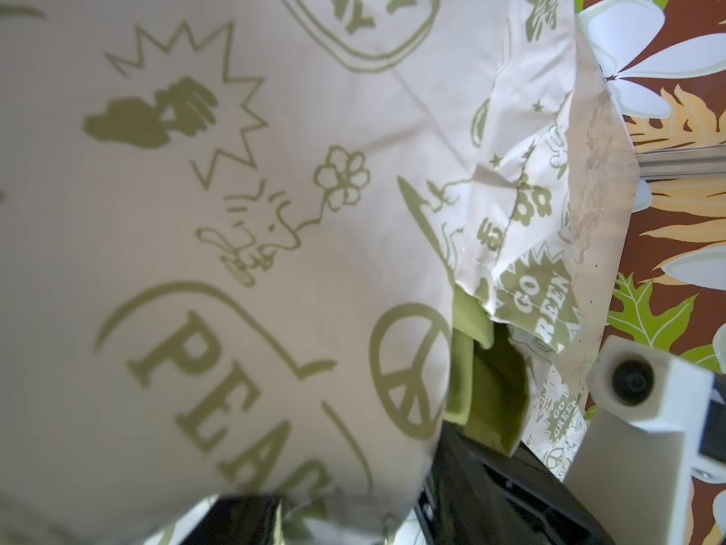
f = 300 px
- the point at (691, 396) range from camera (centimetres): 12
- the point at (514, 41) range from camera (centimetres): 12
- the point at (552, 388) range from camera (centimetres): 35
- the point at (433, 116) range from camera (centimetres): 9
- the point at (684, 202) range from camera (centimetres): 49
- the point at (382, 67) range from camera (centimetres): 8
